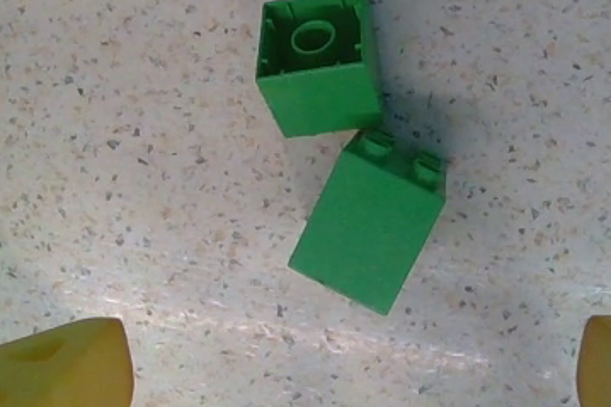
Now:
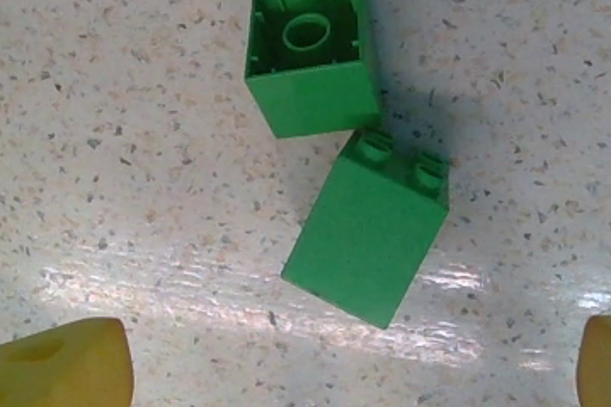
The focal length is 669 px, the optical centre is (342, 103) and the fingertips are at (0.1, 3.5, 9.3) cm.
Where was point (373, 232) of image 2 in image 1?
[374, 224]
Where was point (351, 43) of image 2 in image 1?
[354, 46]
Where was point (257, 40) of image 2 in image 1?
[267, 44]
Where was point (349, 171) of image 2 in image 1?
[352, 166]
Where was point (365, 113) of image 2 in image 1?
[367, 113]
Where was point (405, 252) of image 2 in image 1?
[405, 245]
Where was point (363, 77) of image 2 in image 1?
[365, 79]
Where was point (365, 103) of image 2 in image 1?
[367, 103]
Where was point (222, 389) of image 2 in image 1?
[231, 379]
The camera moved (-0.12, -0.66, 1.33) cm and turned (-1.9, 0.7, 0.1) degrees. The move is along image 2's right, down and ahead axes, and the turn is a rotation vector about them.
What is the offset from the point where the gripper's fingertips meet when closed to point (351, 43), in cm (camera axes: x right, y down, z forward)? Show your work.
Match in image 1: (354, 46)
Lens distortion: small, but there's too little parallax to triangulate reliably
Estimated depth ~ 17.4 cm
Right of the camera = (x - centre x) * depth / focal length = (351 - 342) * 17.4 / 669 = 0.2 cm
Down from the camera = (y - centre y) * depth / focal length = (43 - 103) * 17.4 / 669 = -1.6 cm
From the fingertips = (right, down, depth) - fingertips = (0.2, -1.6, 17.4) - (0.1, 3.5, 9.3) = (0.1, -5.1, 8.1) cm
Between the fingers? no
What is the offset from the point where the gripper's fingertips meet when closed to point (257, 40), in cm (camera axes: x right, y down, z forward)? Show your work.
Match in image 1: (267, 44)
Lens distortion: small
Corrected for the turn = (267, 44) rotated by (1.9, -0.7, -0.1) degrees = (258, 22)
Shift in y = 22 - 40 = -18 px
Pixels from centre = 22 - 103 = -81 px
Depth = (focal length * move down - pixels from centre * move ahead) / shift = (669 * (-0.66) - (-81) * 1.33) / (-18) = (-441.54 - (-107.73)) / (-18) = -333.81 / (-18) = 18.5 cm
Right of the camera = (x - centre x) * depth / focal length = (257 - 342) * 18.5 / 669 = -2.4 cm
Down from the camera = (y - centre y) * depth / focal length = (40 - 103) * 18.5 / 669 = -1.7 cm
From the fingertips = (right, down, depth) - fingertips = (-2.4, -1.7, 18.5) - (0.1, 3.5, 9.3) = (-2.5, -5.2, 9.2) cm
Between the fingers? no
